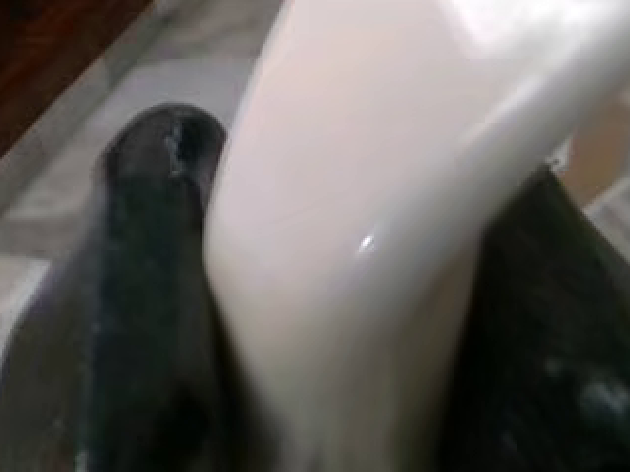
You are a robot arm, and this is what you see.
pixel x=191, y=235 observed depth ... 6.7 centimetres
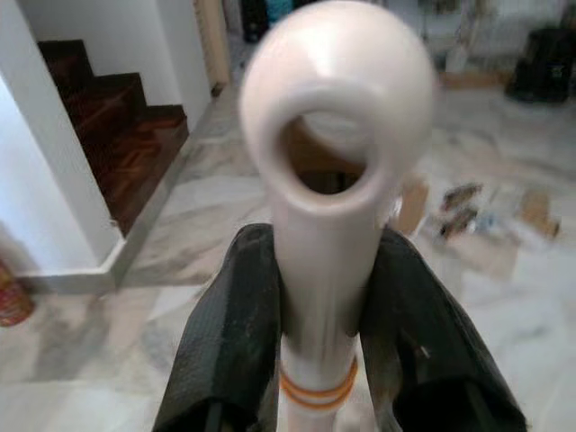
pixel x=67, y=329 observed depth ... 102.0 centimetres
